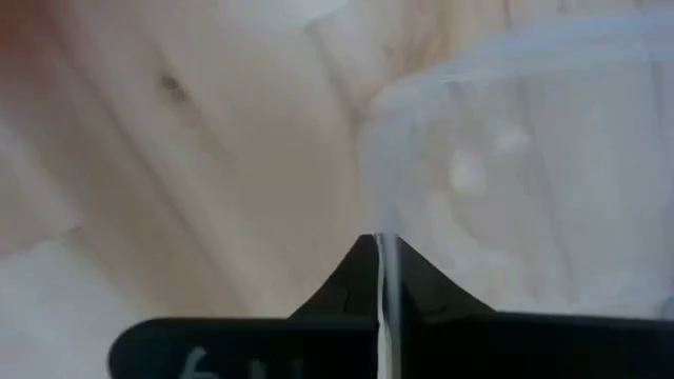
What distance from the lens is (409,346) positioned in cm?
6.7

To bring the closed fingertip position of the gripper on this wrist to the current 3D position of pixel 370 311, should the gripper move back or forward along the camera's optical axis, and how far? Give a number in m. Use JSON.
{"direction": "back", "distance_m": 0.049}

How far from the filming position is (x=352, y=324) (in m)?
0.035

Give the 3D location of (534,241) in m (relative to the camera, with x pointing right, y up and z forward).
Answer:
(0.096, -0.025, 0.171)

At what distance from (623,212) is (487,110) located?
97 millimetres

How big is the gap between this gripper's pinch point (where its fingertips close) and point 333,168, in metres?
0.047

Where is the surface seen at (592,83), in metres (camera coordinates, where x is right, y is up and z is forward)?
(0.114, 0.049, 0.154)

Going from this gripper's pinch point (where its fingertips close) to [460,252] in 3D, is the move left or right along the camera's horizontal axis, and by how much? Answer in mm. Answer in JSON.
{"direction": "right", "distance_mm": 47}

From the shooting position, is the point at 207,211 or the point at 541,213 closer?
the point at 207,211

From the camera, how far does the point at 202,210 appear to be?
139 millimetres

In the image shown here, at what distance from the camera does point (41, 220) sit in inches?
5.08

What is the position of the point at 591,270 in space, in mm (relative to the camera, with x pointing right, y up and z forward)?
(132, -42, 180)

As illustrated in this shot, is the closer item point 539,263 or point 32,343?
point 32,343

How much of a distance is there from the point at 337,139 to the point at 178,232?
2.96 inches

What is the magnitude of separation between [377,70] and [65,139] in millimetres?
118

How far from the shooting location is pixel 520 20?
0.461 feet

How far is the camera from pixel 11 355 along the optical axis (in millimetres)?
141

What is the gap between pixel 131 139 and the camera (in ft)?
0.416

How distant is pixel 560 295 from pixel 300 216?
145mm

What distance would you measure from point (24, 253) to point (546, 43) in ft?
0.747

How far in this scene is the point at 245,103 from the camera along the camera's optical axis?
131mm

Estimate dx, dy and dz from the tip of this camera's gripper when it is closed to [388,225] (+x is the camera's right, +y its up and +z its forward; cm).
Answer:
(1.0, 0.3, 4.7)

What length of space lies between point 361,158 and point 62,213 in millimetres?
118

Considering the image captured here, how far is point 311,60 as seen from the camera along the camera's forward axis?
131mm

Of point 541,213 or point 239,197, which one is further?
point 541,213
